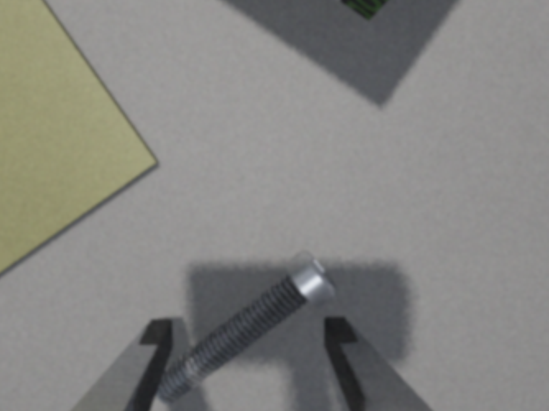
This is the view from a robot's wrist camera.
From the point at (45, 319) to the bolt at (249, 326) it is three inches.
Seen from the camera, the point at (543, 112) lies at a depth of five inches.
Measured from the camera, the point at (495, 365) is five inches away.
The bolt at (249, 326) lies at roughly five inches from the camera.
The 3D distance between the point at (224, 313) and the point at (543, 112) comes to four inches.
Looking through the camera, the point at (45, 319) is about five inches away.
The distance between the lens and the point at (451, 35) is four inches.
